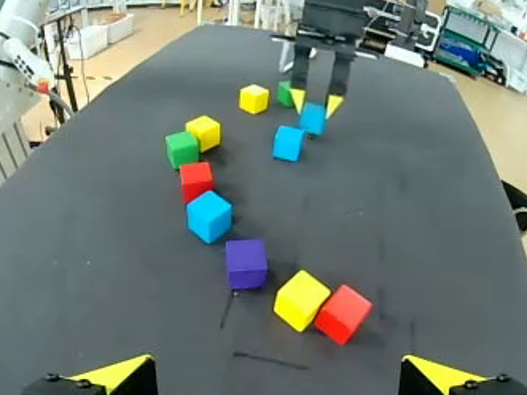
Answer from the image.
the location of the red cube located at <338, 319> relative to the purple cube located at <245, 254>, in camera left/right, up/down, forward/back: 71 mm to the right, 48 mm down and 24 mm back
Relative to the blue cube located at <207, 211>, the yellow cube located at <300, 298> is on the right in the image.
Along the image's vertical axis, the red cube located at <338, 319> is displaced from the blue cube located at <207, 211> in this direction: down.
In this shot, the vertical image direction of the blue cube located at <207, 211> with respect to the yellow cube located at <300, 298> is up.
